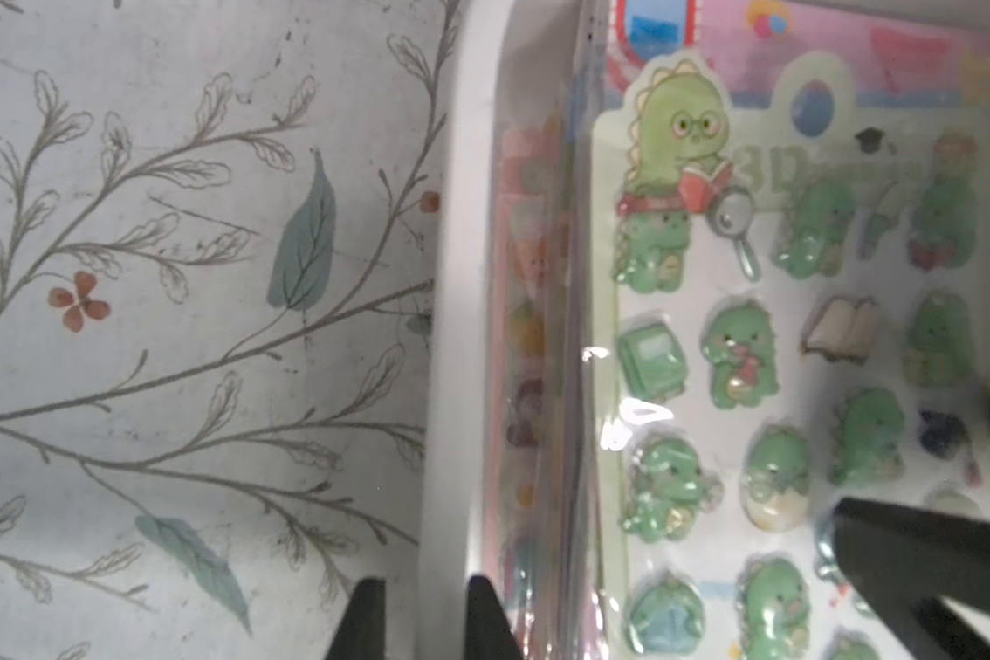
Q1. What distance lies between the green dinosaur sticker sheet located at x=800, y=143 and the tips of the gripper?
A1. 10.7 cm

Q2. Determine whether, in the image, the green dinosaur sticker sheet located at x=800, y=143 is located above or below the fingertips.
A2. above

